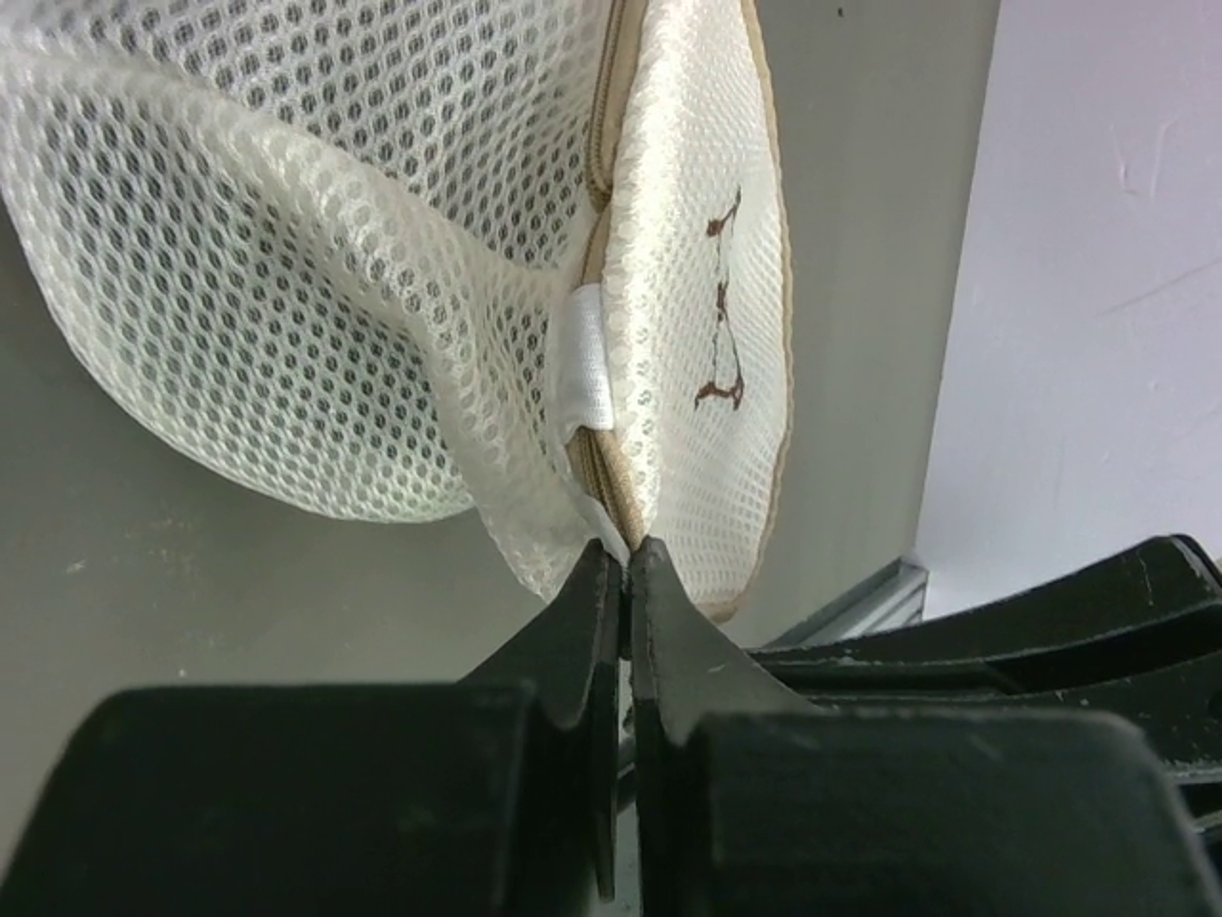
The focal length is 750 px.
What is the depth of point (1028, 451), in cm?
70.5
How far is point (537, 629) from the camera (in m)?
0.097
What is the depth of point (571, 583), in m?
0.115
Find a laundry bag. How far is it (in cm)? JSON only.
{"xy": [413, 262], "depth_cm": 14.6}
